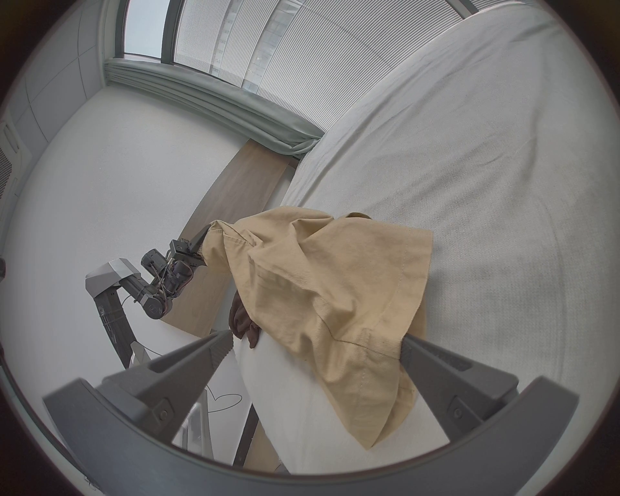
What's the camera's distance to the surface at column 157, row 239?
783 mm

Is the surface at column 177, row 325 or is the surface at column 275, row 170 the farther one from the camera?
The surface at column 275, row 170

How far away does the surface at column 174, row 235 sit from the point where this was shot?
843 mm

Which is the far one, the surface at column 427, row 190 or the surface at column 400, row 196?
The surface at column 400, row 196

